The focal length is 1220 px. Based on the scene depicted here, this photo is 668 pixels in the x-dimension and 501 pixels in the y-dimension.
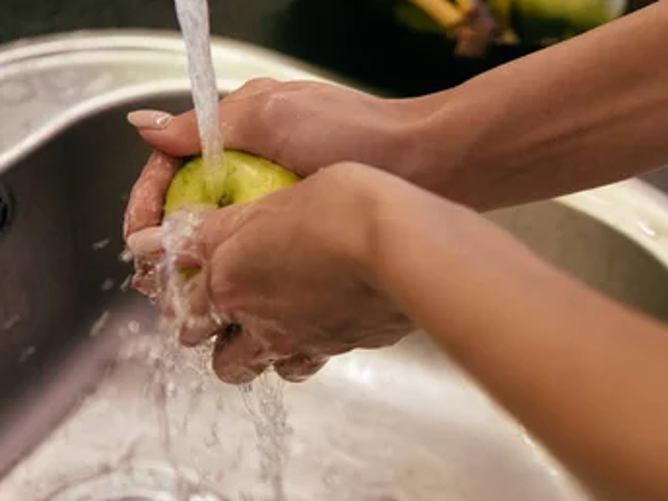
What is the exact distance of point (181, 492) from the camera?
822 millimetres

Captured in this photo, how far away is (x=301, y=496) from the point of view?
2.67 feet

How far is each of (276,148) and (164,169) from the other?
6 cm

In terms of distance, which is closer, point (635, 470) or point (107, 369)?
point (635, 470)

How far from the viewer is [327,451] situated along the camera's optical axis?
85 cm

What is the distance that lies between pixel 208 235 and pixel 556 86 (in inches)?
7.6

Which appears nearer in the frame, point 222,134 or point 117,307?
point 222,134

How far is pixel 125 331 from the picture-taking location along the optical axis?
90cm

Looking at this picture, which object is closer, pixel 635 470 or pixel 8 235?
pixel 635 470

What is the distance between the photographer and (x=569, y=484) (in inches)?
32.1

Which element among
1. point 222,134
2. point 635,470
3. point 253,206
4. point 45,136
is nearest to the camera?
point 635,470

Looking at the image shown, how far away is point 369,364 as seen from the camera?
35.4 inches

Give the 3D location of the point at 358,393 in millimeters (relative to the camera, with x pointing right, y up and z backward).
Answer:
(17, -103, -889)

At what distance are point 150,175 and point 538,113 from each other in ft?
0.71

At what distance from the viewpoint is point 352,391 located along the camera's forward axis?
890 mm

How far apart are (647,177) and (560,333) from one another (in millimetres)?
488

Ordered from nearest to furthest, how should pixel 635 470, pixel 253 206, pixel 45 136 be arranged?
pixel 635 470 → pixel 253 206 → pixel 45 136

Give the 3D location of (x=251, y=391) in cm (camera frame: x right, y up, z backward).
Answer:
(-6, -10, -83)

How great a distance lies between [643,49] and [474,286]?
0.78 feet

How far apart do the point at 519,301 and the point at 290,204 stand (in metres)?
0.15

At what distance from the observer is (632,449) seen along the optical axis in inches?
14.9

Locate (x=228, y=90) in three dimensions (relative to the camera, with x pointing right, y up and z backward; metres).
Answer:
(-0.08, 0.11, -0.87)

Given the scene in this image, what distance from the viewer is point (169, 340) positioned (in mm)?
812
